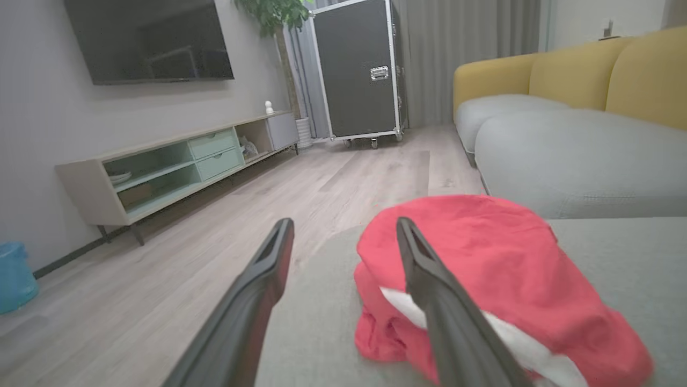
Q1. Depth to the wheeled black case seen at <357, 70>, please. Reply in plain English.
A1. Roughly 2.36 metres.

Q2. which one is more distant the TV stand seen at <176, 160> or the point at <432, 138>
Reply in plain English.
A2. Farther: the point at <432, 138>

Q3. The point at <538, 138> is how far from the TV stand seen at <176, 160>? Reply in plain English.
A3. ~2.00 metres

Q4. Distance to the point at <510, 93> exceeds distance to the point at <538, 138> by how much? Reply in plain English.
A4. by 1.43 metres

Q5. Is the point at <106, 43> located more distant from the camera compared to the point at <161, 21>? True or false?
A5. false

Q6. Compare the point at <293, 181> with the point at <239, 136>: which one is closer to the camera? Reply in plain English.
A6. The point at <293, 181> is nearer the lens.

